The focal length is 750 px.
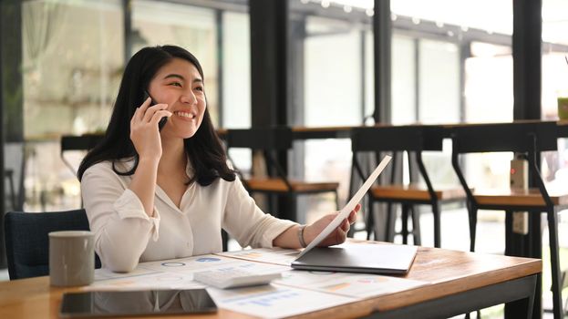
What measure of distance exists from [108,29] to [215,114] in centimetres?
113

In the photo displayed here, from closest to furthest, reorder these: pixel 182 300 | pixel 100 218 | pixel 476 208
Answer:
pixel 182 300, pixel 100 218, pixel 476 208

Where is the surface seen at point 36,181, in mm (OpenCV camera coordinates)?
(-2058, 185, 6195)

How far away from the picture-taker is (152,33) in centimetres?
626

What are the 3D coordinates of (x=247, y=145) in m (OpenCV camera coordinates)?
(-0.23, -0.09, 4.72)

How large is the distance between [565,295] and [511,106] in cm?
120

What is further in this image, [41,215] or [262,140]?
[262,140]

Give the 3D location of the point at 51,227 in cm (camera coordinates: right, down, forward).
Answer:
(-60, 18, 194)

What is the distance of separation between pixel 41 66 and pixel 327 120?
2.39 m

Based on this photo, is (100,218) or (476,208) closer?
(100,218)

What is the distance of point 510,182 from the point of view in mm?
3980

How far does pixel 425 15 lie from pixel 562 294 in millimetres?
2159

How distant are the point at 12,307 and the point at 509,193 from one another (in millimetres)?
2677

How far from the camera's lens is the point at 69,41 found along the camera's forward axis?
6.16 metres

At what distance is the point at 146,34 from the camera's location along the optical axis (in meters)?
6.26

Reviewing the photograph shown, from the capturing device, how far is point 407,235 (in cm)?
430

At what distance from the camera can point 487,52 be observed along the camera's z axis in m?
4.70

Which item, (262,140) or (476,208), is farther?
(262,140)

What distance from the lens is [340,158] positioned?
5590 mm

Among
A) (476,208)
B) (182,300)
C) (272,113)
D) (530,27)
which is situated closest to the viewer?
(182,300)

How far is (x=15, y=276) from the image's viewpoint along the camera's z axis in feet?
5.96

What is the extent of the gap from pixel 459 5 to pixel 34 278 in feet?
13.1

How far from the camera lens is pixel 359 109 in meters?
5.54
